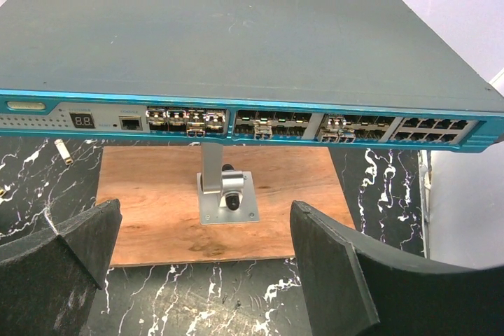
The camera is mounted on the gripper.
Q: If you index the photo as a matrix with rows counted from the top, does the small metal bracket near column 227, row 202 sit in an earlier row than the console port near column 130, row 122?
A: no
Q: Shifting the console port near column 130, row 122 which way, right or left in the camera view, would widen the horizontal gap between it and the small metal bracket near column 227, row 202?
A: left
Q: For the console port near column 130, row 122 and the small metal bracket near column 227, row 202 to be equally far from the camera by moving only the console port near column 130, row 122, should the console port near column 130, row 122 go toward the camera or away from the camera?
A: away from the camera
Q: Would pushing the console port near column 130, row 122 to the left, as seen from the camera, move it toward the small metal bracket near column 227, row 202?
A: no
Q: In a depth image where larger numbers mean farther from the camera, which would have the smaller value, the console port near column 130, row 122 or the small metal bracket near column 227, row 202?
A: the console port
